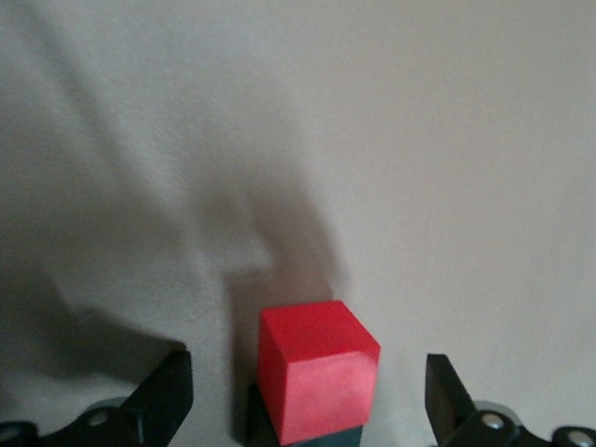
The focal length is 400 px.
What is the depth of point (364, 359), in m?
0.136
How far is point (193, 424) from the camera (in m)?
0.152
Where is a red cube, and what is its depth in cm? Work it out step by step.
Position in the image: (317, 352)
Opposite edges: (312, 304), (326, 433)
Apparent size = √((326 - 312)² + (433 - 304)²) = 130 px
Real size ≈ 4.6 cm
Distance from the camera = focal length × real size / apparent size = 400 × 4.6 / 130 = 14.2 cm
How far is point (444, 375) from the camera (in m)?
0.130
